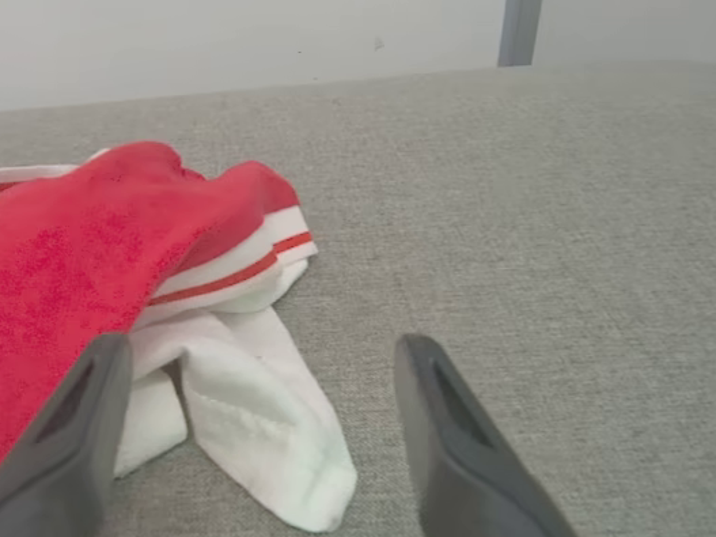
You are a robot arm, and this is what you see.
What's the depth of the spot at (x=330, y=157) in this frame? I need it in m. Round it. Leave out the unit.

0.29

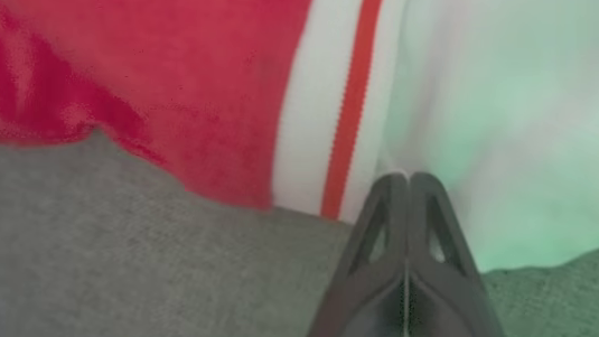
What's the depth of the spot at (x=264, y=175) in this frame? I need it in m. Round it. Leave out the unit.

0.12

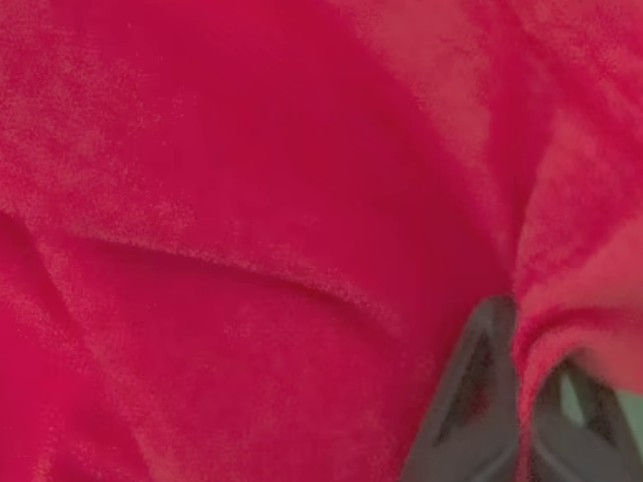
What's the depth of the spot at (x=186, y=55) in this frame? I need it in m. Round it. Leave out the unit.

0.13

